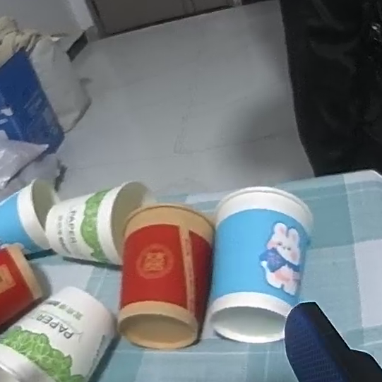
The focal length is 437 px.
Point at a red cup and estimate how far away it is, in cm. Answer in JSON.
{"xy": [163, 270], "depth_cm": 26.4}
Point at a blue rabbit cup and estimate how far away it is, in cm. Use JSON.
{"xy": [256, 259], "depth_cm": 24.0}
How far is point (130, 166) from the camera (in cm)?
127.8
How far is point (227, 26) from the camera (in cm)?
200.7
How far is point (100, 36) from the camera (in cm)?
254.4
